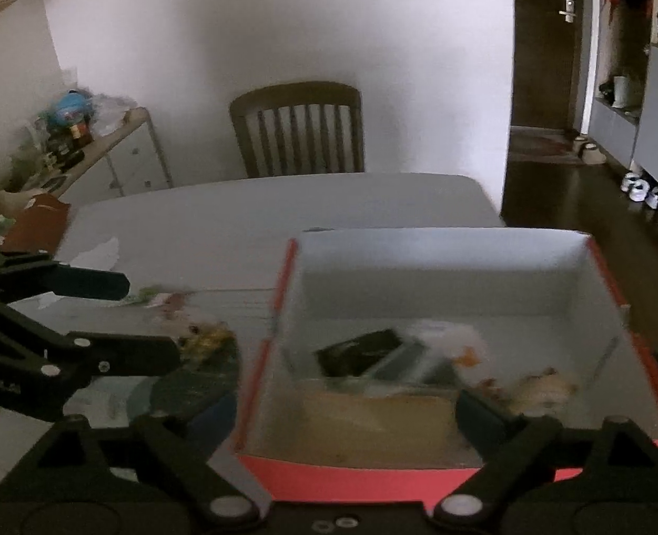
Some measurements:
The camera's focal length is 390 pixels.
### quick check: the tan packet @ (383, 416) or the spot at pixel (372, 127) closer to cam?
The tan packet @ (383, 416)

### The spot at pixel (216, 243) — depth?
~561 mm

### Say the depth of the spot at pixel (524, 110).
~2571 mm

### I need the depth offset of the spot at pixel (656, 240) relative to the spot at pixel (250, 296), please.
~1099 mm

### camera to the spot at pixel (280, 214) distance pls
~596 mm

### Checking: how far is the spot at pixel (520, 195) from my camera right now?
~1984 mm

